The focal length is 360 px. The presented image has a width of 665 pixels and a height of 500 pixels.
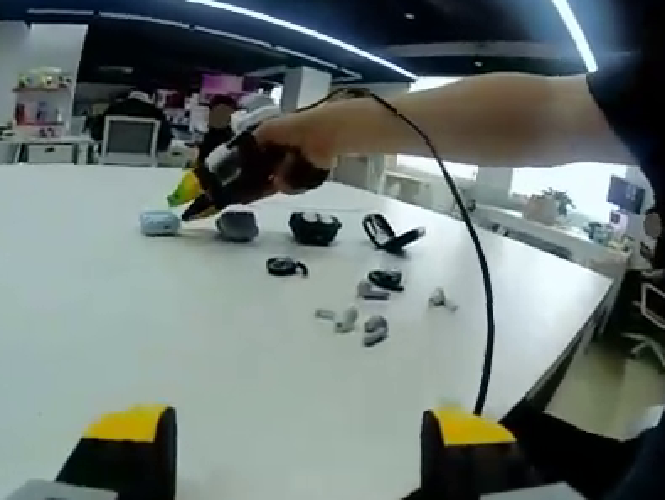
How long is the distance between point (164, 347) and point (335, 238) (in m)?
0.376

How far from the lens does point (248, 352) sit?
0.214m

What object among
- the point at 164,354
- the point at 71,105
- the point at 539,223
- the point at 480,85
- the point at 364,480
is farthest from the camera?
the point at 71,105

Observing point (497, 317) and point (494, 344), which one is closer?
point (494, 344)

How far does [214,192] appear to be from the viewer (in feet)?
1.328

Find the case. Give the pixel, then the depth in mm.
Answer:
(160, 223), 392 mm

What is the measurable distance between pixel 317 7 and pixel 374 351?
4362mm

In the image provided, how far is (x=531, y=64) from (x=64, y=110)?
5.635 metres

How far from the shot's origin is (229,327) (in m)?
0.239

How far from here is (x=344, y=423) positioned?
0.555 feet

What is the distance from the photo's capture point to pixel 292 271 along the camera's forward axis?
36.3 centimetres

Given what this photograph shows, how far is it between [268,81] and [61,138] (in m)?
4.762

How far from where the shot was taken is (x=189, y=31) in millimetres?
4291

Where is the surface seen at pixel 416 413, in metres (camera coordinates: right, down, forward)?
(0.050, 0.094, 0.186)

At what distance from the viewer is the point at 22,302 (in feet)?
0.602

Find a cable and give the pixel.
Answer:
(489, 308)

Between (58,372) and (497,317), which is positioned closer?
(58,372)

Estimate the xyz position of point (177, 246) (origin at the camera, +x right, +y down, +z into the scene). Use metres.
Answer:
(-0.174, -0.003, 0.374)

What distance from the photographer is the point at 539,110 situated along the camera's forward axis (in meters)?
0.293
